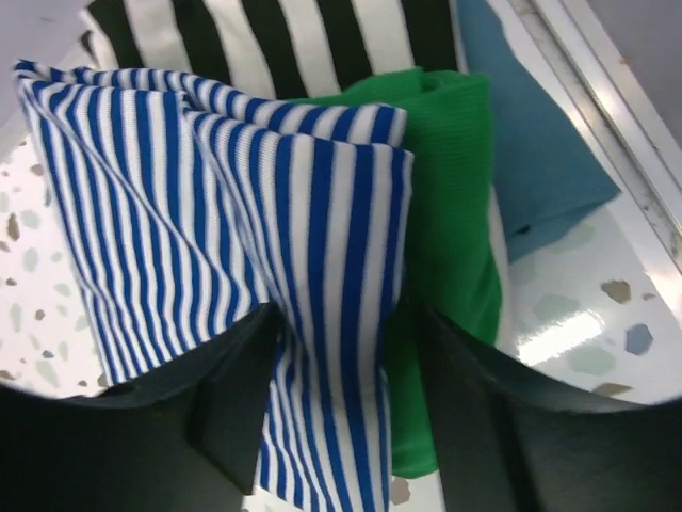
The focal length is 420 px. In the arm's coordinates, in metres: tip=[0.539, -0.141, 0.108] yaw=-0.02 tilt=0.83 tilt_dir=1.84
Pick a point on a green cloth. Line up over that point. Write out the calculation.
Green cloth: at (451, 271)
Going straight down, the gripper lands at: (345, 313)
Gap right in the picture: about 0.037 m
Gap up in the picture: about 0.016 m
Picture right, in the arm's axes = (cos(yaw), sin(yaw)) = (cos(-0.02), sin(-0.02)) = (1.000, -0.020)
Picture up, in the arm's axes = (-sin(yaw), cos(yaw)) = (0.020, 1.000)
Move = gap right * picture right + gap up * picture up = 0.037 * (1.000, -0.020) + 0.016 * (0.020, 1.000) = (0.037, 0.015) m
Target = tip + move = (0.539, -0.141) + (0.037, 0.015) = (0.576, -0.126) m
Length of the move = sqrt(0.037^2 + 0.015^2) = 0.040 m
Already lined up (within 0.02 m)? 0.040 >= 0.02, so no
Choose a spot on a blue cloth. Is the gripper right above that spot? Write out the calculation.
Blue cloth: at (550, 180)
Going straight down, the gripper lands at: (345, 313)
Gap right in the picture: about 0.075 m
Gap up in the picture: about 0.052 m
Picture right, in the arm's axes = (cos(yaw), sin(yaw)) = (cos(-0.02), sin(-0.02)) = (1.000, -0.020)
Picture up, in the arm's axes = (-sin(yaw), cos(yaw)) = (0.020, 1.000)
Move = gap right * picture right + gap up * picture up = 0.075 * (1.000, -0.020) + 0.052 * (0.020, 1.000) = (0.076, 0.050) m
Target = tip + move = (0.539, -0.141) + (0.076, 0.050) = (0.615, -0.091) m
Length of the move = sqrt(0.076^2 + 0.050^2) = 0.091 m
Lined up (within 0.02 m)? 0.091 >= 0.02, so no
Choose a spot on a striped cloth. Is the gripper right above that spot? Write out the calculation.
Striped cloth: at (273, 48)
Going straight down, the gripper lands at: (345, 313)
Gap right in the picture: about -0.043 m
Gap up in the picture: about 0.108 m
Picture right, in the arm's axes = (cos(yaw), sin(yaw)) = (cos(-0.02), sin(-0.02)) = (1.000, -0.020)
Picture up, in the arm's axes = (-sin(yaw), cos(yaw)) = (0.020, 1.000)
Move = gap right * picture right + gap up * picture up = -0.043 * (1.000, -0.020) + 0.108 * (0.020, 1.000) = (-0.041, 0.109) m
Target = tip + move = (0.539, -0.141) + (-0.041, 0.109) = (0.498, -0.032) m
Length of the move = sqrt((-0.041)^2 + 0.109^2) = 0.116 m
Lined up (within 0.02 m)? 0.116 >= 0.02, so no
